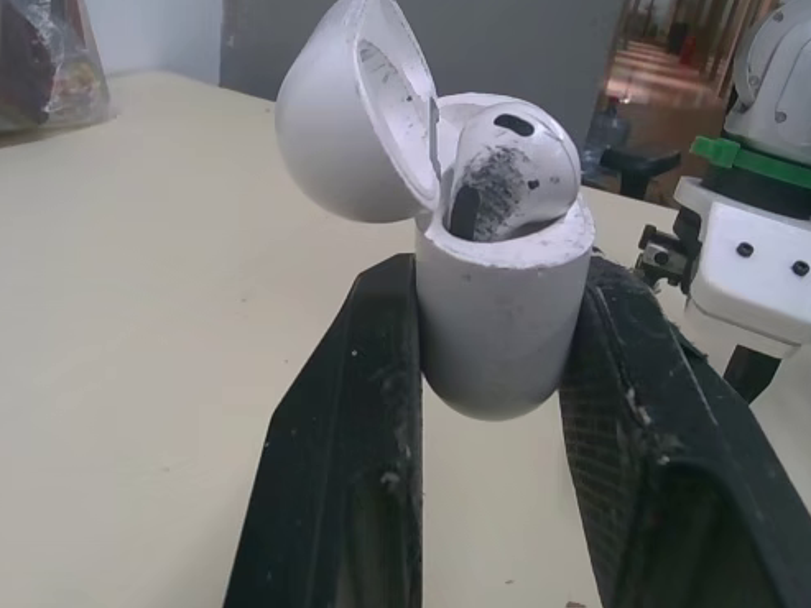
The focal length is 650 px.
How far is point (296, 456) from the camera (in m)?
0.061
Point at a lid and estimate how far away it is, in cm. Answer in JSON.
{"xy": [357, 96], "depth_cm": 6.3}
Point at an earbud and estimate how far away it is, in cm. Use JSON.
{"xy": [519, 179], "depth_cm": 7.1}
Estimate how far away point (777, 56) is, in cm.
24.2
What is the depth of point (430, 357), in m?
0.078
